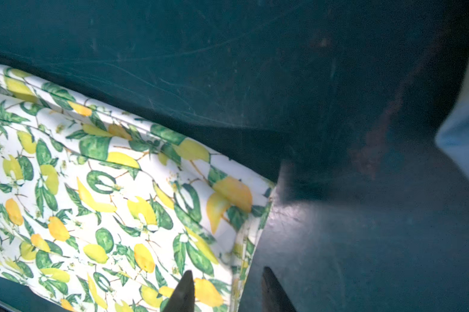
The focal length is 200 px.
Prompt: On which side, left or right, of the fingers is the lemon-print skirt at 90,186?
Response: Left!

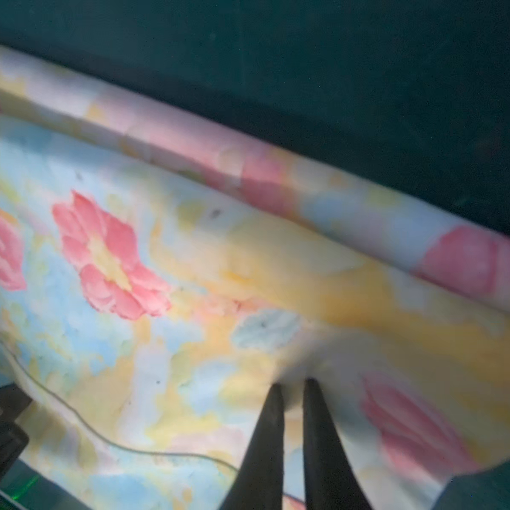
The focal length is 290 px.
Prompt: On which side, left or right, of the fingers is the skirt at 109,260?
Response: Left!

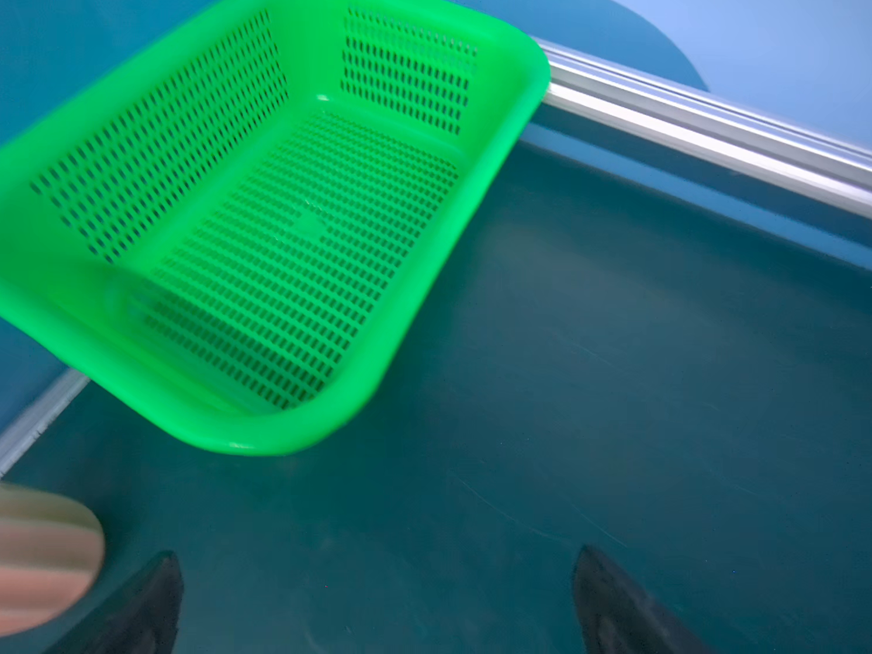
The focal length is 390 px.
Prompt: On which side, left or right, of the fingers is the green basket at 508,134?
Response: Right!

